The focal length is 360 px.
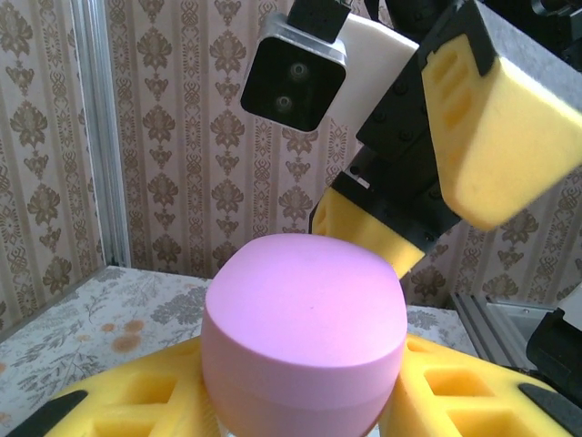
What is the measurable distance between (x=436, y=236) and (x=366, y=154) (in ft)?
0.184

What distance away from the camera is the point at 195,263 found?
79.0 cm

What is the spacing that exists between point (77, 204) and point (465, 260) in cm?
76.7

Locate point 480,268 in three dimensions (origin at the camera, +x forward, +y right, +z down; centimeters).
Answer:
(69.3, 36.7, 9.6)

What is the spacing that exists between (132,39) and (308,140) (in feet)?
1.239

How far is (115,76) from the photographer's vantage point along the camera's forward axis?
678 mm

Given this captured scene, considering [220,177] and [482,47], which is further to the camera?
[220,177]

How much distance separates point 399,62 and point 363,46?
18 millimetres

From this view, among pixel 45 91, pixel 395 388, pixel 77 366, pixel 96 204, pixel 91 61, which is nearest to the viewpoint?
pixel 395 388

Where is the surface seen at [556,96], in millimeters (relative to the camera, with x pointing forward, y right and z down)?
(84, 63, -29)

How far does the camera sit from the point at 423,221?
184 mm

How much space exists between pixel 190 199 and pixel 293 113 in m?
0.609

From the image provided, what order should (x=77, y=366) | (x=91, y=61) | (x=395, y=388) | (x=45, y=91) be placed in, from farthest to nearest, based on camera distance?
(x=91, y=61)
(x=45, y=91)
(x=77, y=366)
(x=395, y=388)

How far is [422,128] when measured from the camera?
157mm

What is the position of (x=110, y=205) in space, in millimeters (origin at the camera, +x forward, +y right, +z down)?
(746, -389, -29)

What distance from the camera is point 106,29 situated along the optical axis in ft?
2.135

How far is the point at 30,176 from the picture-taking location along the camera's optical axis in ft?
1.885

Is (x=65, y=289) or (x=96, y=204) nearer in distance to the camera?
(x=65, y=289)

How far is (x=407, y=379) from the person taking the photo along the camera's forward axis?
0.202 ft

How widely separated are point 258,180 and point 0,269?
0.443 metres

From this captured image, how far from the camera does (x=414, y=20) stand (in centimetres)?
19.5

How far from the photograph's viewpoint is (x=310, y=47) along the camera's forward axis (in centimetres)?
14.8

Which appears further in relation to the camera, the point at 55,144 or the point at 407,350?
the point at 55,144
